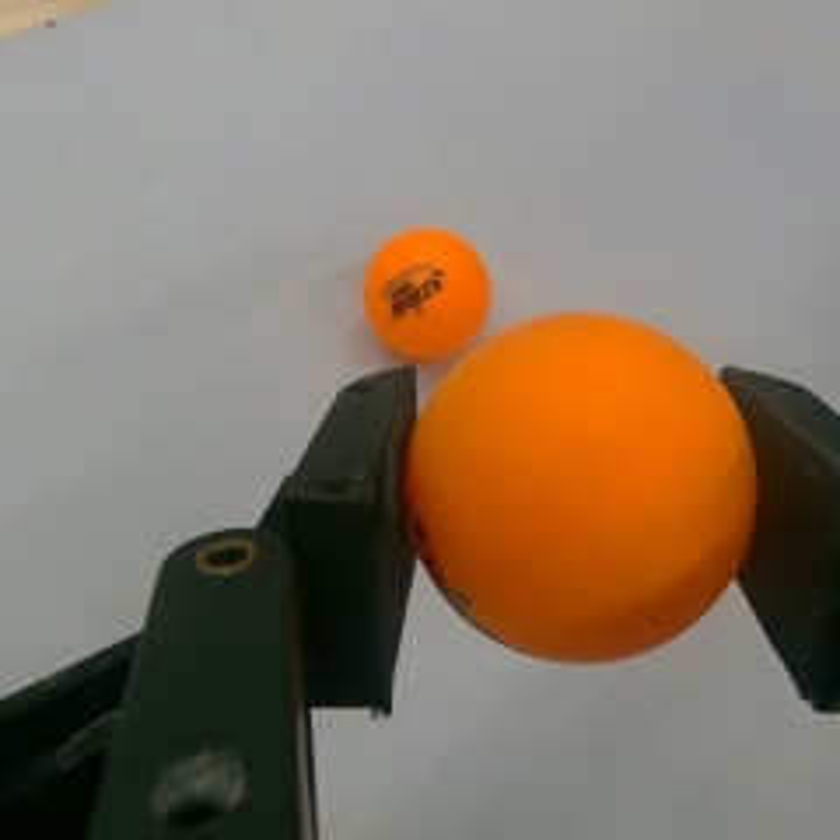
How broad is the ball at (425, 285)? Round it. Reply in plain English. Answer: The ball at (425, 285) is approximately 4 cm in width.
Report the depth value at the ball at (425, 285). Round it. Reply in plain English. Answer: The ball at (425, 285) is at a depth of 22 cm.
